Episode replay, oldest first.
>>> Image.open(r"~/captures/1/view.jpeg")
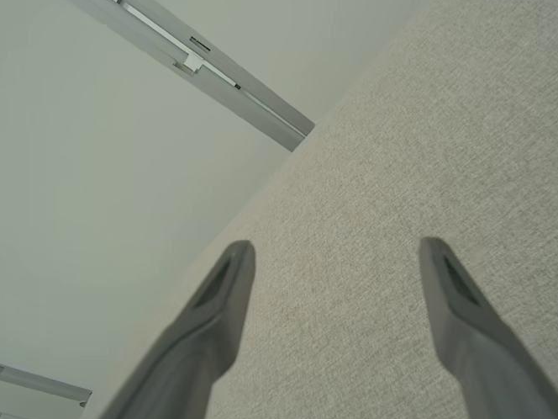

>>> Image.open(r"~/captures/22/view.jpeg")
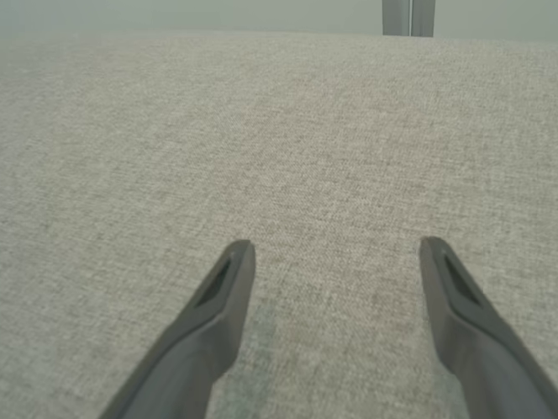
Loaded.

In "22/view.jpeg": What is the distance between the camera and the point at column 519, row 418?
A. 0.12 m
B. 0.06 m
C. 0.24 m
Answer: B
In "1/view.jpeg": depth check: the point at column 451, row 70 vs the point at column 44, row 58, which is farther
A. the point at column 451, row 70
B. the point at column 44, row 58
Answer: B
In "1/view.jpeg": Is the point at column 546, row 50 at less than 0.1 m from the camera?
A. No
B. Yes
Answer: A
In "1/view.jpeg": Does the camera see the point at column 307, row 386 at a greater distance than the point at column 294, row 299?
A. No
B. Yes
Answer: A
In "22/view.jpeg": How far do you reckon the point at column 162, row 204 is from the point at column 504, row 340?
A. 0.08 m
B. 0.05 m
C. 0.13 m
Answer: C
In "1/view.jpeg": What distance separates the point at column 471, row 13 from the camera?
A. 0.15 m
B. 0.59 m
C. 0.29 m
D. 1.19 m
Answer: C
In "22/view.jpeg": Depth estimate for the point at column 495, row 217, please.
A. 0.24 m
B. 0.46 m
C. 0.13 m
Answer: C
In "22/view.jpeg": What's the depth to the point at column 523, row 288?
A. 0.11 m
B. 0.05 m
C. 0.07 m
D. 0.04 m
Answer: A
